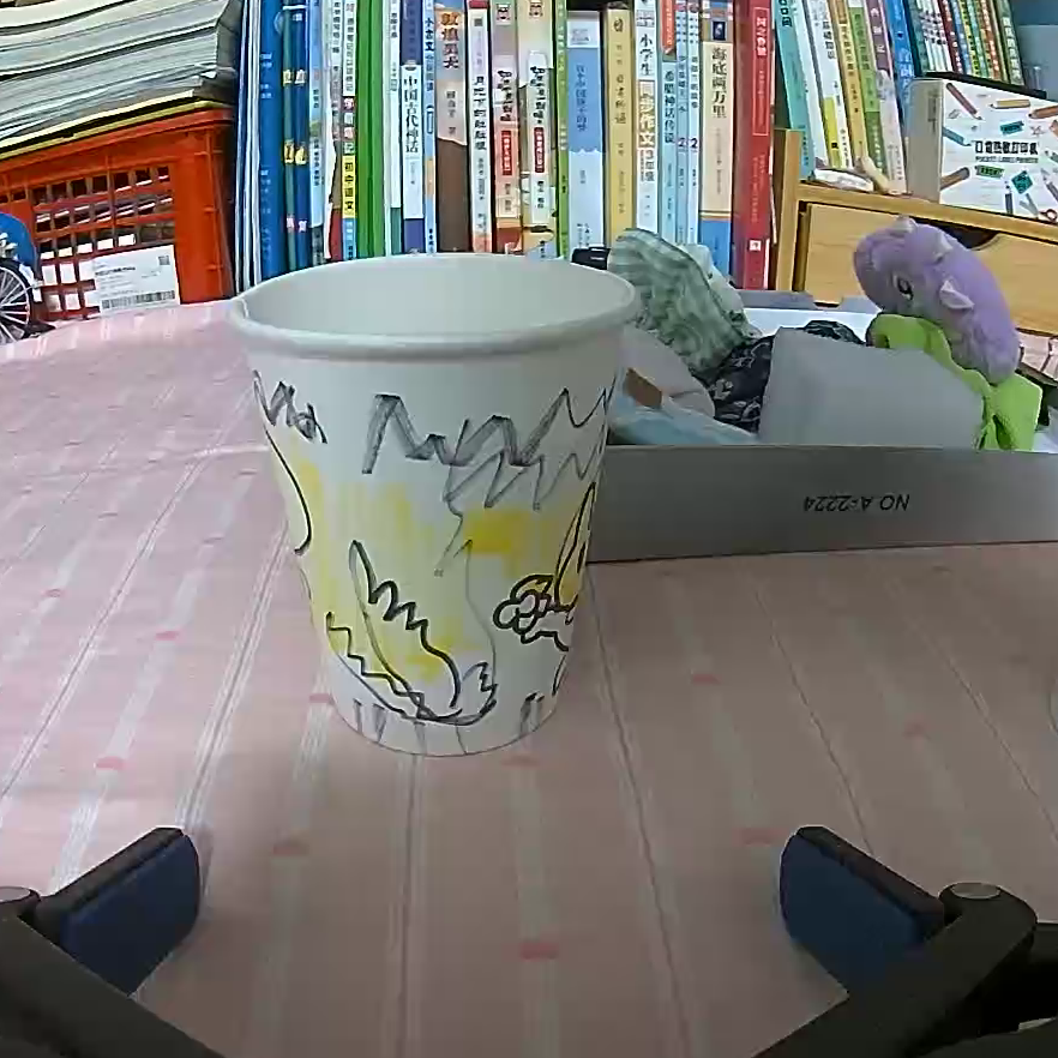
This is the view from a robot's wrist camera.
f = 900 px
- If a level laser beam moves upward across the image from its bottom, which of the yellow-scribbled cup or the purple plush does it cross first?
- The yellow-scribbled cup.
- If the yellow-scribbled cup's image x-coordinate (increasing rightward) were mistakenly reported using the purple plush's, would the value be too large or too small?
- Too large.
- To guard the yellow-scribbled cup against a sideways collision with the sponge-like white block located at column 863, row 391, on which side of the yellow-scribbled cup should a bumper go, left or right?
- Right.
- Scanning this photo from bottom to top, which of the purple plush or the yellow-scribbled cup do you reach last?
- The purple plush.
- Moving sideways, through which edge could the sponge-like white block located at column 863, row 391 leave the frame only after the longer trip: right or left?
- Left.
